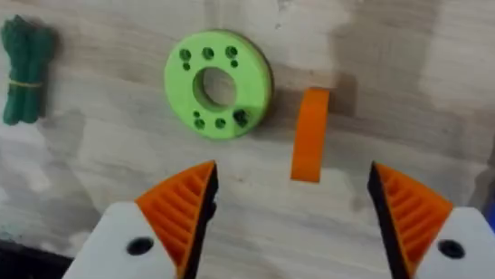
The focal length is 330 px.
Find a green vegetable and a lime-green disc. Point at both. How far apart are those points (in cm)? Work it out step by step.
Green vegetable: pixel (23, 67), depth ≈ 28.3 cm
Lime-green disc: pixel (218, 83), depth ≈ 28.7 cm
Gap in the image plane ≈ 16.6 cm
Depth gap = 28.7 − 28.3 = 0.4 cm
Total distance = √(gap in the image plane² + depth gap²) = √(16.6² + 0.4²) = 16.6 cm
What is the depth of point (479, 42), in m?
0.248
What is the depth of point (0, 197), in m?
0.388
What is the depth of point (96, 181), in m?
0.357
